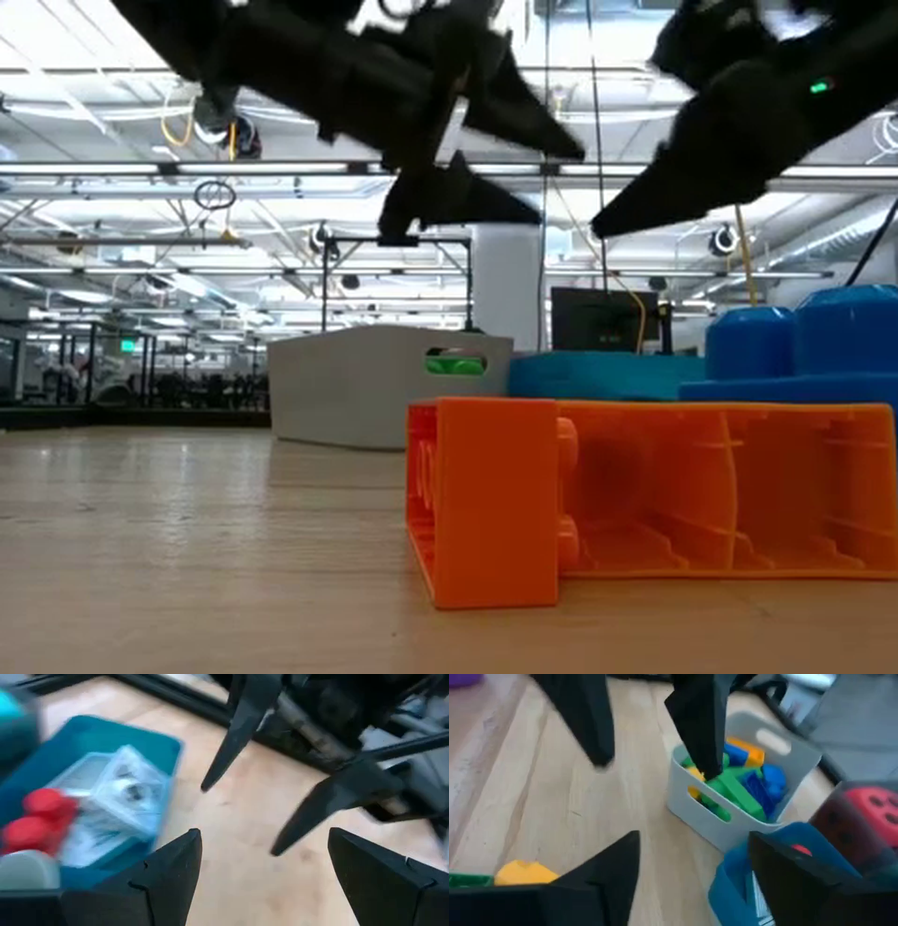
The approach depth from the fingertips to the red brick located at 33,818 is about 2.8 inches.
With respect to the fingers, the red brick located at 33,818 is located on the left.
